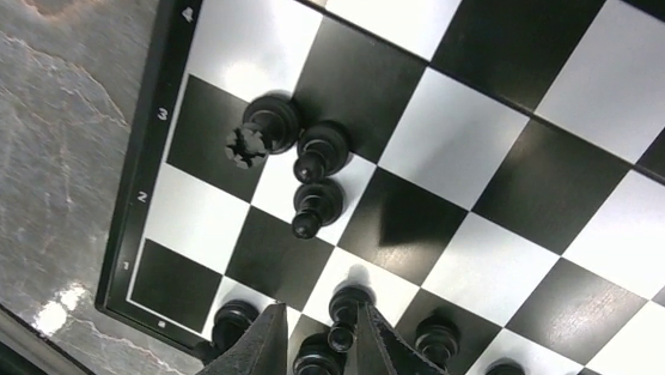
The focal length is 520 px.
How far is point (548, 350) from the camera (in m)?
0.176
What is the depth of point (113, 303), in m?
0.207
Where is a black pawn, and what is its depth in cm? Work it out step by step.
Location: (324, 152)
Edges: (309, 128), (329, 175)
Size in the image = sqrt((329 - 309)^2 + (175 - 128)^2) = 51 px
Actual size: about 1.5 cm
Depth = focal length * actual size / size in the image = 520 * 1.5 / 51 = 15.3 cm
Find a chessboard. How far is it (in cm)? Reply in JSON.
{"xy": [581, 109], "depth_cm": 13.8}
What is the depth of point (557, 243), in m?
0.157
